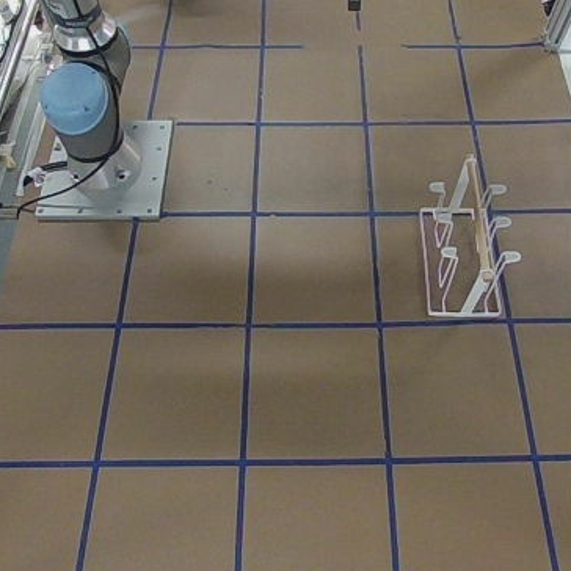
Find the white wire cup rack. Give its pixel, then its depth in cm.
(463, 269), 111.5 cm
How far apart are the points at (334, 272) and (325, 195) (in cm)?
18.0
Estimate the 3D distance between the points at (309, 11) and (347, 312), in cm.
83.4
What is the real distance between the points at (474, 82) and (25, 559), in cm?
127.1
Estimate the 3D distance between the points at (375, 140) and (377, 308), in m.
0.397
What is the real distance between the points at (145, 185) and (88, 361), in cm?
37.5
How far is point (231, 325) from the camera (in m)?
1.060
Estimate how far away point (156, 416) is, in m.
0.981
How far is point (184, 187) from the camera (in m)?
1.218
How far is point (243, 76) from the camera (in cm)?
137.0
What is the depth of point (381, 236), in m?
1.147
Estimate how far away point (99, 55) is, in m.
1.079
